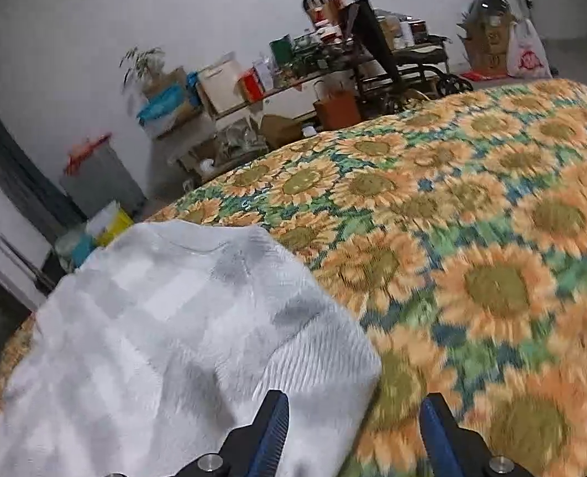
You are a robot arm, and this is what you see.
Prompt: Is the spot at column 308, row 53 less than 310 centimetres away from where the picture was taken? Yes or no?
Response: Yes.

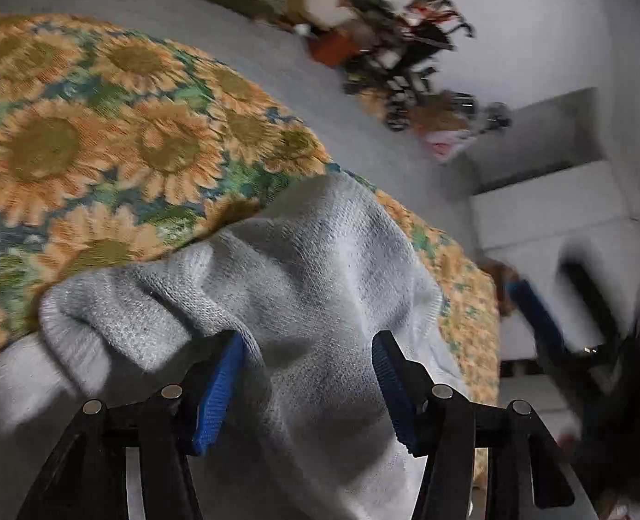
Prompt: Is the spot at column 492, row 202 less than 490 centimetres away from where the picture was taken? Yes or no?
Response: Yes.

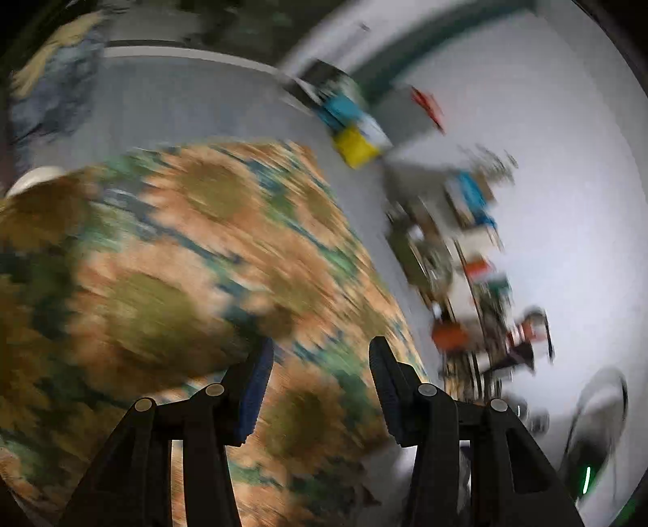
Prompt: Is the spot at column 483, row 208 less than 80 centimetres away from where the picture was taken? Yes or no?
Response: No.

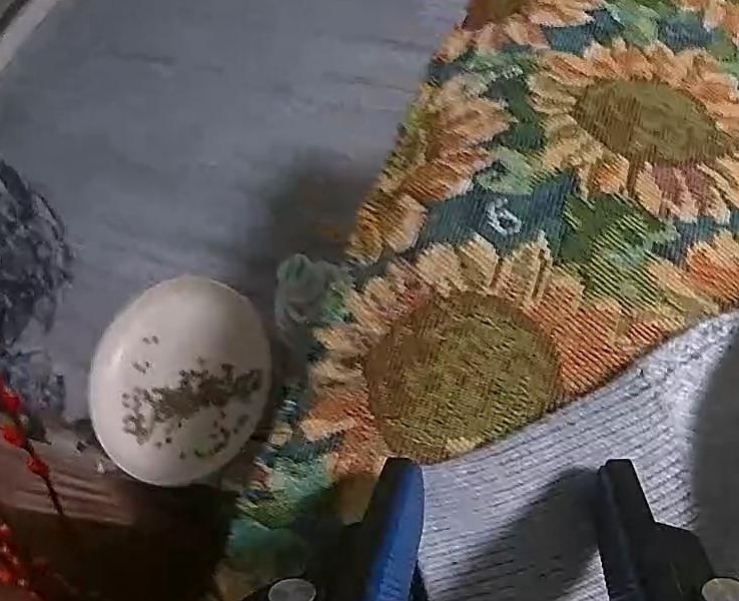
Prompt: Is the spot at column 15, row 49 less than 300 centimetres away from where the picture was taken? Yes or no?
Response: Yes.

